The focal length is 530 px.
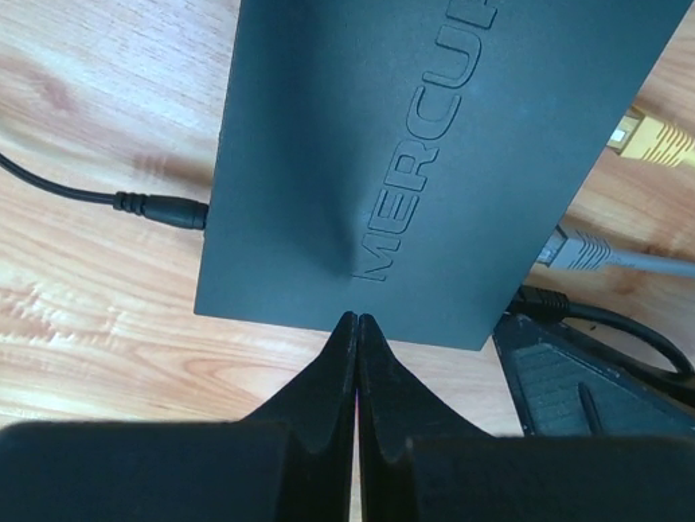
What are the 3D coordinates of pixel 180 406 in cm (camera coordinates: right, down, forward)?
(-7.2, 6.3, 22.9)

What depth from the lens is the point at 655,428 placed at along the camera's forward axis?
0.549 feet

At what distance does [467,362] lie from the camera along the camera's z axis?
22.9cm

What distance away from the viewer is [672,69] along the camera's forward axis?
0.15 meters

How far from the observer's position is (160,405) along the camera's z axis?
0.23 meters

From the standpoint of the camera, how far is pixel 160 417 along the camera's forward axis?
9.16 inches

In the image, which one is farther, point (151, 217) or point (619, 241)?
point (619, 241)

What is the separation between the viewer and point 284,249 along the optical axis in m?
0.15

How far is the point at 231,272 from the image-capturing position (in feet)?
0.50

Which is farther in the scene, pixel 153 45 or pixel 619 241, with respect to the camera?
pixel 619 241

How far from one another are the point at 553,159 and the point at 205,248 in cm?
9.6

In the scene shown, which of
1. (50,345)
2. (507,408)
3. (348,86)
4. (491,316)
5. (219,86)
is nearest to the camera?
(348,86)

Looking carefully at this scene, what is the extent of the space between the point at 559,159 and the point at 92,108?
0.13 m

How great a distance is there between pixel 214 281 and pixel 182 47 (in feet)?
0.21

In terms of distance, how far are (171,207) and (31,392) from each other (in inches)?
4.70

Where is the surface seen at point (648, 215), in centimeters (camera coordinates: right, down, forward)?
(10.9, -1.6, 18.6)

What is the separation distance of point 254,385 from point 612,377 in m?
0.14

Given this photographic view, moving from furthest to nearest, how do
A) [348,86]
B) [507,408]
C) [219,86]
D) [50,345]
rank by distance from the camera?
[507,408]
[50,345]
[219,86]
[348,86]

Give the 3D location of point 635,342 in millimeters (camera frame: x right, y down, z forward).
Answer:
(127, 36, 228)

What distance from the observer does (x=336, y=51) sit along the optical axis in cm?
11.4

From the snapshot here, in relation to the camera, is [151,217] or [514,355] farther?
[514,355]

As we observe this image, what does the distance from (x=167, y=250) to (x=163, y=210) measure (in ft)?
0.09

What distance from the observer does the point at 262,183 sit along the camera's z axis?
5.25 inches
